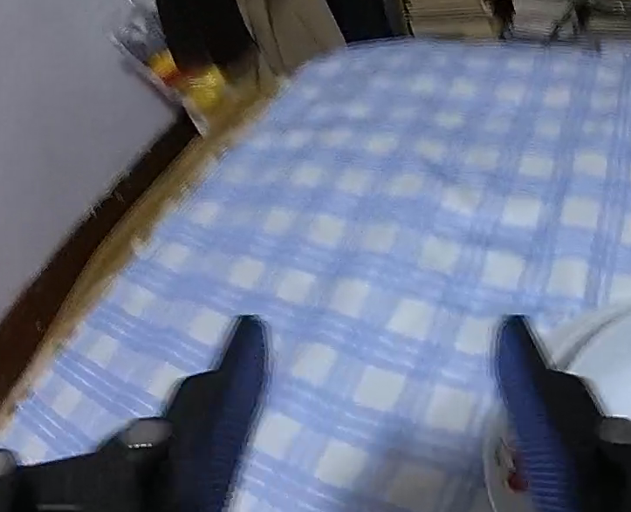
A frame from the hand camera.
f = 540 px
The estimated depth of the surface at (x=502, y=227) from the camera is 40.1 cm.
As the crow flies, the surface at (x=502, y=227) to the surface at (x=292, y=62) is 99.2 cm.
The surface at (x=17, y=2) appears at a camera distance of 95.5 cm.
